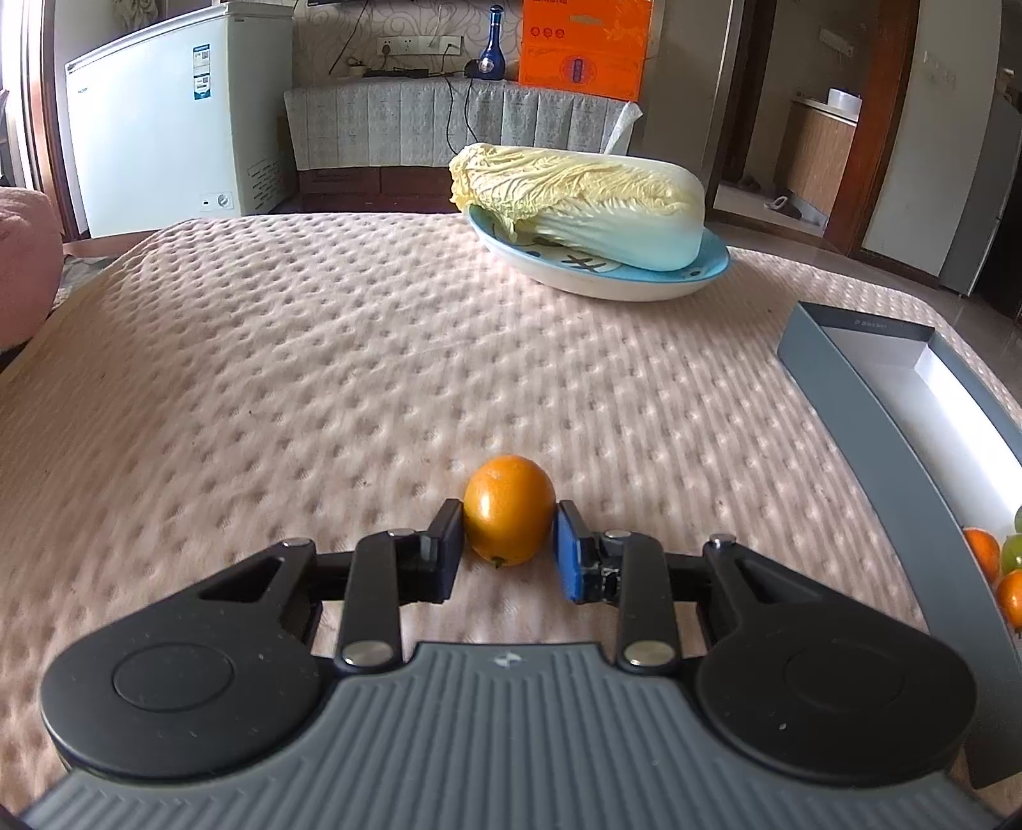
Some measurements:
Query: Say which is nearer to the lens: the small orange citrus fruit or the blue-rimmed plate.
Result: small orange citrus fruit
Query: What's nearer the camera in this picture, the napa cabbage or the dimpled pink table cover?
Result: dimpled pink table cover
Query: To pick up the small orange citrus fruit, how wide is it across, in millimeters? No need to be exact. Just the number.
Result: 28
